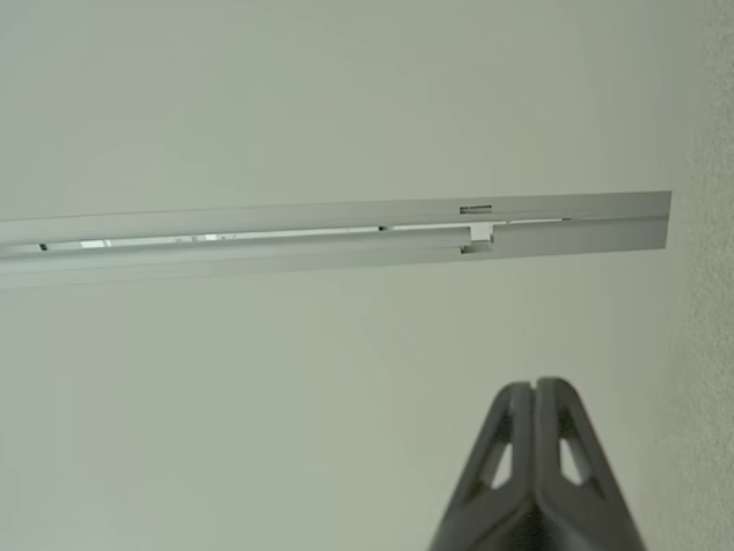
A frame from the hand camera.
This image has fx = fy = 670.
1. Say the depth of the spot at <76, 339>. In inches, please. No need to be exact.
33 in
2. Depth comparison between the spot at <40, 390> and the spot at <221, 52>: which is farther?
the spot at <40, 390>
3. Distance of the spot at <40, 390> relative to the spot at <185, 120>, in inches? No need to be exact.
15 in
4. For the log: distance between the spot at <388, 515> and the spot at <76, 339>, in inches? No need to be exact.
18 in
5. What is the depth value of the spot at <126, 458>, in inches? No need to be exact.
36 in
6. Say how far the spot at <177, 87> is from the spot at <221, 52>. In inches, please. No need to be exact.
2 in
7. whether the spot at <177, 87> is farther from the viewer than the spot at <388, 515>
no
8. Work out how far the spot at <185, 120> is from the camera's viewpoint. In inches, please. No need to be exact.
28 in
